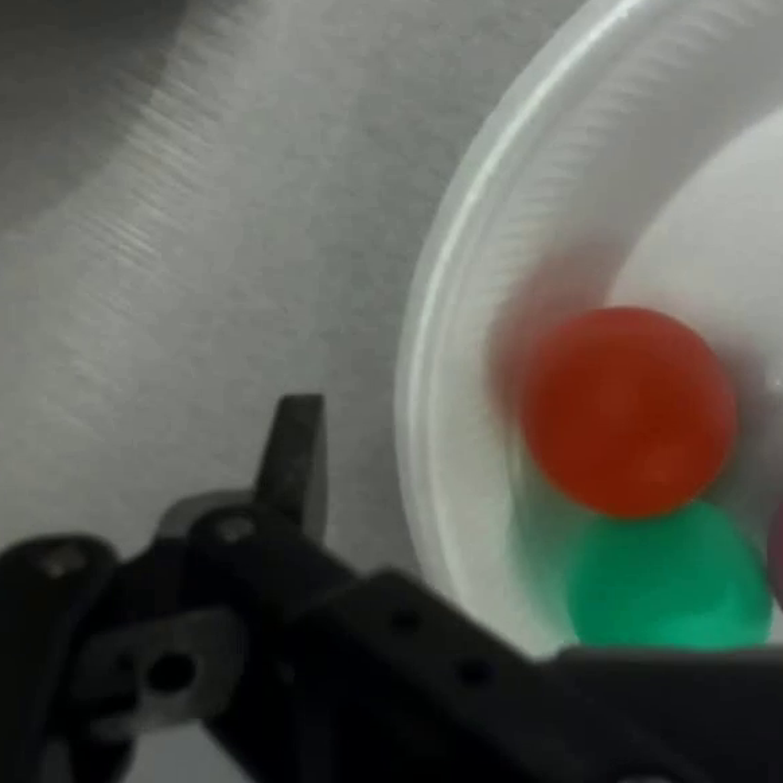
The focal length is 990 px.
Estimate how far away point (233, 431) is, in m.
0.245
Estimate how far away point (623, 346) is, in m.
0.179
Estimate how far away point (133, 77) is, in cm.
22.1
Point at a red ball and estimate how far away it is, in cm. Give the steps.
Location: (627, 411)
Edge pixels: (526, 371), (728, 452)
Size in pixels = √((728 − 526)² + (452 − 371)²) = 218 px
True size ≈ 3.9 cm
Depth = focal length × true size / size in pixels = 990 × 3.9 / 218 = 17.7 cm
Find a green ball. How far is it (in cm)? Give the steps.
Location: (669, 583)
Edge pixels: (571, 575), (764, 575)
Size in pixels = 764 − 571 = 193 px
True size ≈ 3.5 cm
Depth = focal length × true size / size in pixels = 990 × 3.5 / 193 = 18.0 cm
